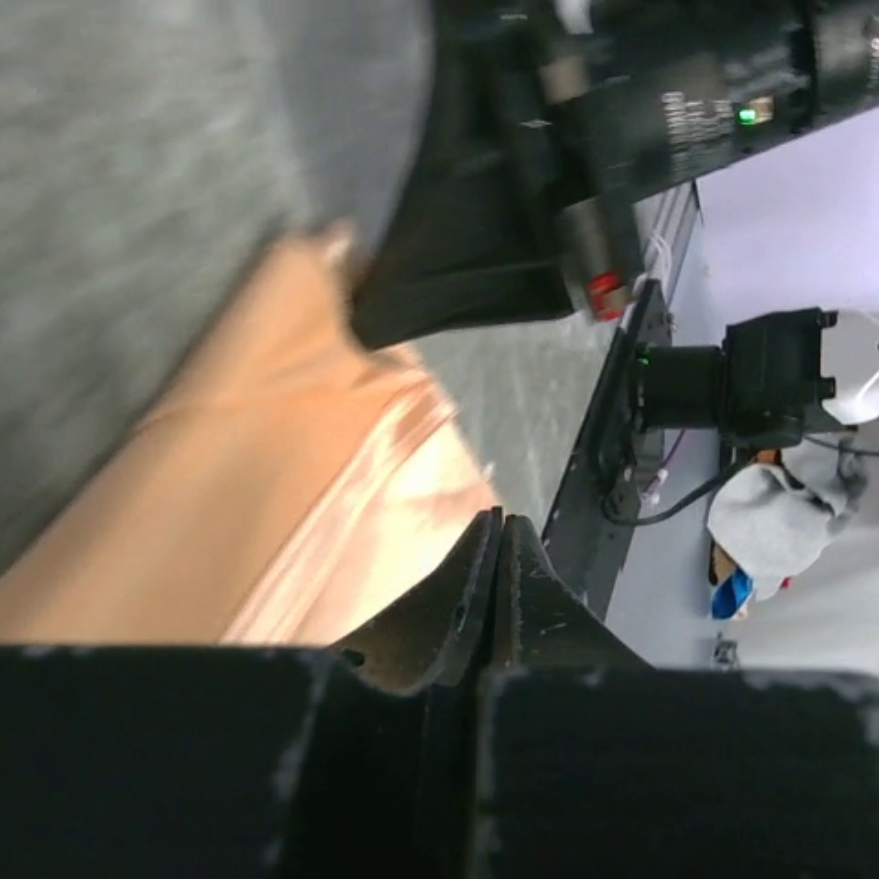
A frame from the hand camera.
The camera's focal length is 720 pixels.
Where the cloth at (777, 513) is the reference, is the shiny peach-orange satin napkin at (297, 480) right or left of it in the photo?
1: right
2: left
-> 2: left
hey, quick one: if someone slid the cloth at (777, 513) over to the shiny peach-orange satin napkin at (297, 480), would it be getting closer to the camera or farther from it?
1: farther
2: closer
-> 2: closer
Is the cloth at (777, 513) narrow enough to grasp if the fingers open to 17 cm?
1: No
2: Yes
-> 2: Yes
